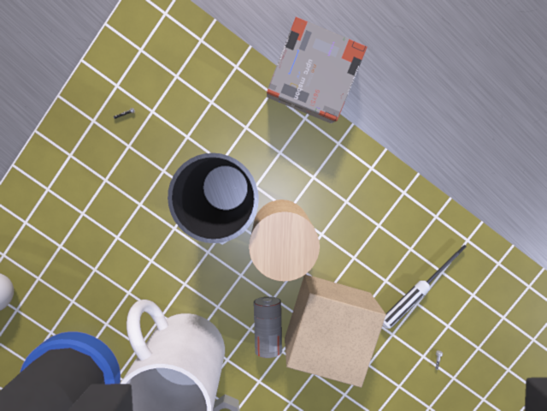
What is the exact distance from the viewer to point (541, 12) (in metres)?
0.391

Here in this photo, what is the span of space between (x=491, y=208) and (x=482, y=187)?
0.022 m

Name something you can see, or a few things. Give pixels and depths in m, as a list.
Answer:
- cup [213,198]: 0.403 m
- bolt [125,113]: 0.393 m
- screwdriver [414,295]: 0.409 m
- mug [178,351]: 0.344 m
- box [332,330]: 0.364 m
- cylinder [283,241]: 0.329 m

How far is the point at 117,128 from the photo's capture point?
0.398 metres

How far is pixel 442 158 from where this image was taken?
407 mm

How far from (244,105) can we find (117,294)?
0.710 ft

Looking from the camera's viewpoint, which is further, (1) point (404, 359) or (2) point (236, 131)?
(1) point (404, 359)

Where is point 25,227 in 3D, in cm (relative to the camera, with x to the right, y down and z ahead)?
(-23.4, 2.1, 40.9)

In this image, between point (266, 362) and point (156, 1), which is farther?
point (266, 362)

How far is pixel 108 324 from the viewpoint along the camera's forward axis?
0.422 metres

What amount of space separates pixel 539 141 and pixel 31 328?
51.6 cm

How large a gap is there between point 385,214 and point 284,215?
0.423ft

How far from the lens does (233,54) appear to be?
1.283ft

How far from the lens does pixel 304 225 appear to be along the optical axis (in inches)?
12.90

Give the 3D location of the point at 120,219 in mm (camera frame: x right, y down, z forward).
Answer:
(-144, 13, 409)

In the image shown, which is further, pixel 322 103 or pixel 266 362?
pixel 266 362

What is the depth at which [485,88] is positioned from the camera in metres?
0.399

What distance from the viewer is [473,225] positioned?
41.3 centimetres
